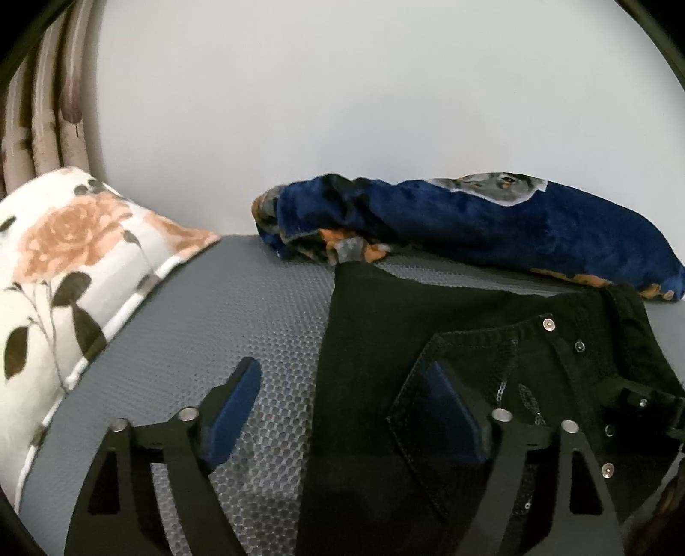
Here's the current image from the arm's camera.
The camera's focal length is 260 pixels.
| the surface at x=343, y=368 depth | 12.6 centimetres |
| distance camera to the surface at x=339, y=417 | 11.0 centimetres |
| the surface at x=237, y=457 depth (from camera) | 12.4 centimetres |
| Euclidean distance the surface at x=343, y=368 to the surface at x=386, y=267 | 17.1 centimetres |
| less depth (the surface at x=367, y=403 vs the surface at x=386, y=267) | The surface at x=367, y=403 |
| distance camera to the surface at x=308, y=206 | 26.8 centimetres |
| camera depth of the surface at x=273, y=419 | 14.7 centimetres |
